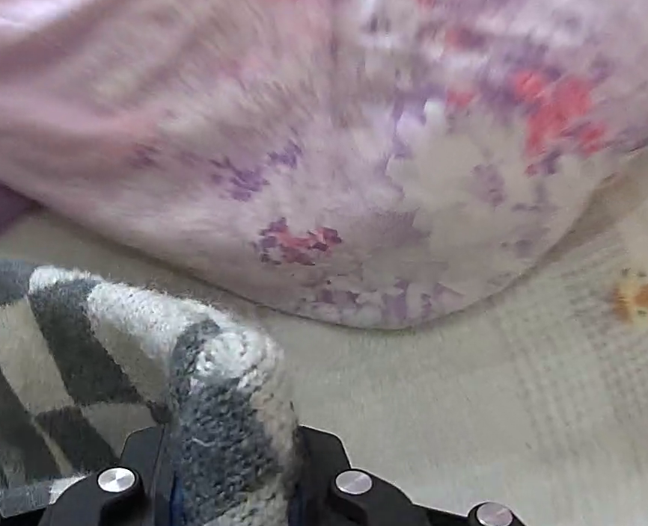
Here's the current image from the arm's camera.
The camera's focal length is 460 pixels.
Depth of pixel (215, 453) from the viewer?
[a] 3.2 in [b] 4.8 in [c] 2.1 in
=> a
How much distance separates the camera from pixel (474, 478)?
[a] 8.9 in [b] 5.8 in
=> a
Can you tell how far pixel (584, 409) is from the camera?
[a] 4.3 in [b] 9.1 in [c] 41.1 in [d] 19.3 in
=> b
I want to know how far pixel (182, 505) is from pixel (584, 409).
[a] 20.8 in [b] 9.5 in [c] 45.8 in
=> b
